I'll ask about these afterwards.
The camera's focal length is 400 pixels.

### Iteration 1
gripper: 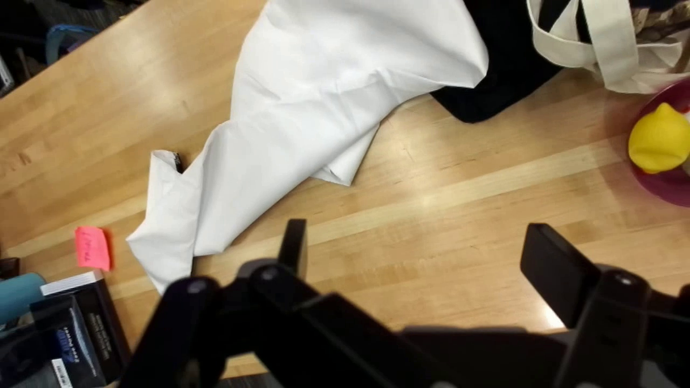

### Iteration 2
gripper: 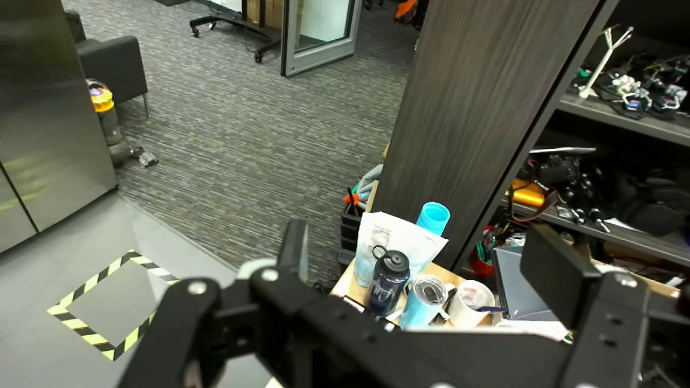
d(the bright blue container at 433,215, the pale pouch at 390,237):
0.196 m.
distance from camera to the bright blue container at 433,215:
1.170 m.
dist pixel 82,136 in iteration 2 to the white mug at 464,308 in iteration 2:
2.062 m.
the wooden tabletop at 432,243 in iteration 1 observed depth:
0.505 m.
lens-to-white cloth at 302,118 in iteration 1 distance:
0.501 m.
